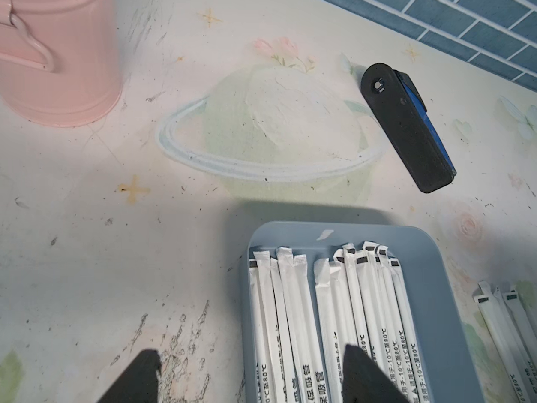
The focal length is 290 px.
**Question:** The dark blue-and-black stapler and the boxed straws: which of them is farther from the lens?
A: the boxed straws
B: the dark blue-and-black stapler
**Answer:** B

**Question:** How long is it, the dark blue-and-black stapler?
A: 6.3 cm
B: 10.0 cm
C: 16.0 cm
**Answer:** C

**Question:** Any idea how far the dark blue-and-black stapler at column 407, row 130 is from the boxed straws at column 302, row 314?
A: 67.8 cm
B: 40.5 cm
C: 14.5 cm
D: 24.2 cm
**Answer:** D

